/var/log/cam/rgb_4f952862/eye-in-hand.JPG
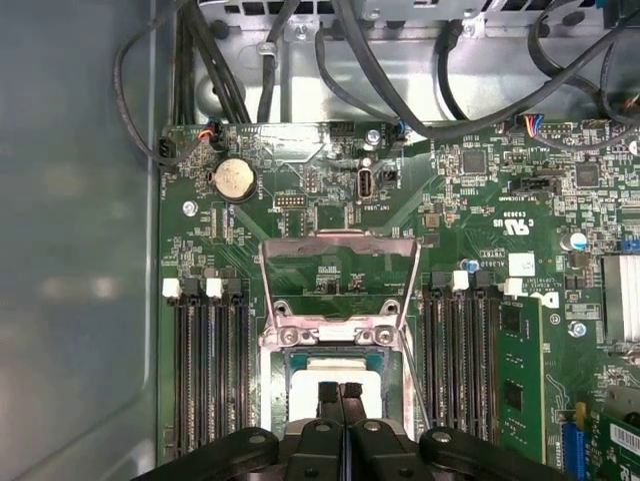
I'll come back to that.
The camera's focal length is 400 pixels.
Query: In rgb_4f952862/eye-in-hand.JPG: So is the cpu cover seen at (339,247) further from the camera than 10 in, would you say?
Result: No.
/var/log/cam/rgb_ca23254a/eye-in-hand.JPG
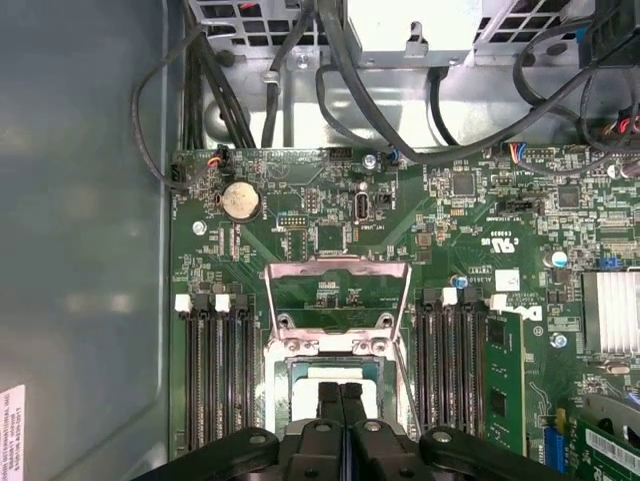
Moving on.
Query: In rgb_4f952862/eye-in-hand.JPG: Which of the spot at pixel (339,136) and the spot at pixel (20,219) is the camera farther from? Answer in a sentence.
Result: The spot at pixel (339,136) is further.
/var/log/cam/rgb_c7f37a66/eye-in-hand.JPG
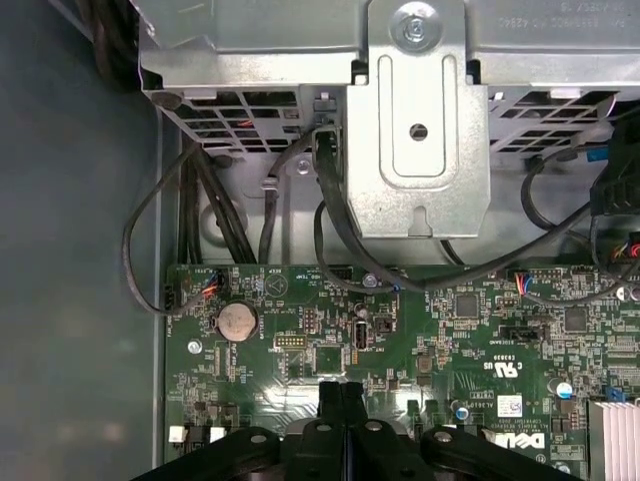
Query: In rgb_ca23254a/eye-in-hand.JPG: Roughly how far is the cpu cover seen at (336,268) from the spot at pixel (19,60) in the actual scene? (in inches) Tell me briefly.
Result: Around 4.8 in.
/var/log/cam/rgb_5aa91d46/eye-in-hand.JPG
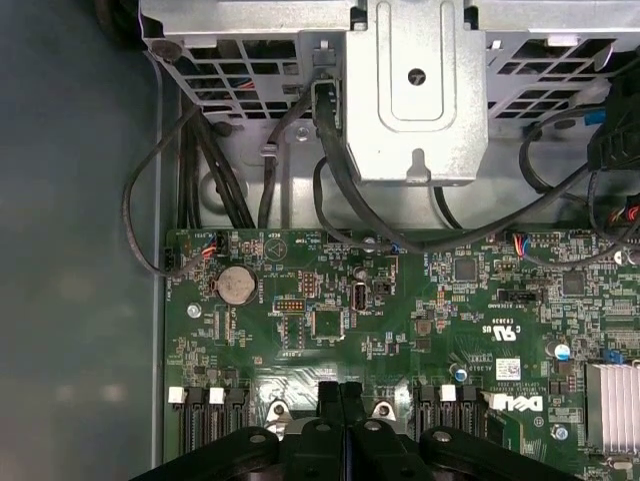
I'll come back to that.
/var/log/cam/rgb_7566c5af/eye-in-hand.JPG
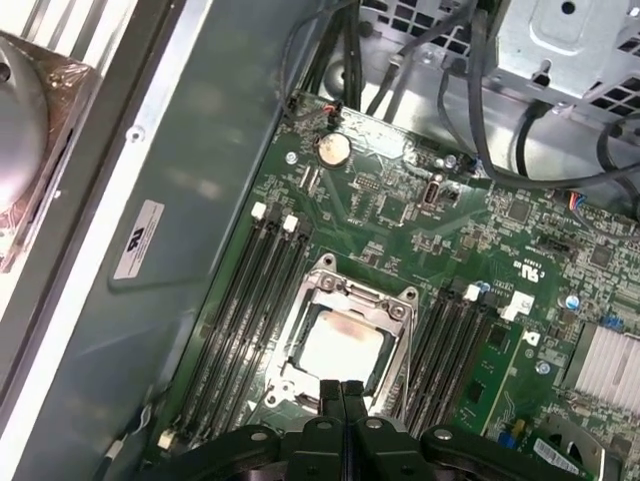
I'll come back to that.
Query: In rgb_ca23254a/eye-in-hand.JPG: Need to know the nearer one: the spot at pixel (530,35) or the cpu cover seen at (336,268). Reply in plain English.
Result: The cpu cover seen at (336,268), by the look of it.
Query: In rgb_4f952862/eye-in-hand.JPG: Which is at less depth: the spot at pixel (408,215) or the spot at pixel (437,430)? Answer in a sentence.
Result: The spot at pixel (437,430) sits closer.
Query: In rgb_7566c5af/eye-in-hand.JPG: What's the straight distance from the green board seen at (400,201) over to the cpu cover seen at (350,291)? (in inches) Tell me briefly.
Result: Best guess: 2.6 in.
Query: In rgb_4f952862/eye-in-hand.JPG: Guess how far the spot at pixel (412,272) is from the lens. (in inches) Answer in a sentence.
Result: The spot at pixel (412,272) sits about 7.7 in away.
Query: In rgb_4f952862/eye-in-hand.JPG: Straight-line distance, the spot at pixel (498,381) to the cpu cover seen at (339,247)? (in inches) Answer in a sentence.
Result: The distance is about 3.9 in.
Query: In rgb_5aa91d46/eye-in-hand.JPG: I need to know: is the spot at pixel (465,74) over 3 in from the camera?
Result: Yes.
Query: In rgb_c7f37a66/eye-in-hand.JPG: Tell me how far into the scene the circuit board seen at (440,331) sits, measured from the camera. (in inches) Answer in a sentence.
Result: I'd estimate 8.3 in.
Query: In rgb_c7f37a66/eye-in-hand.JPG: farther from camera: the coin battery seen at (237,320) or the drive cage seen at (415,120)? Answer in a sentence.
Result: It's the coin battery.
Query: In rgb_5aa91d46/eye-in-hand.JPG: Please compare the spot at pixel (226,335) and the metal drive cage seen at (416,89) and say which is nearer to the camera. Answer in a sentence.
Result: Pretty sure it's the metal drive cage seen at (416,89).
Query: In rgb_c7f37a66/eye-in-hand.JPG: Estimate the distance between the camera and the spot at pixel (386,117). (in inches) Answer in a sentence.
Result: It's 5.3 in away.
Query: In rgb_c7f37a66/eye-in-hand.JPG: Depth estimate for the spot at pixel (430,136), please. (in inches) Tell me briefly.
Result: Around 5.3 in.
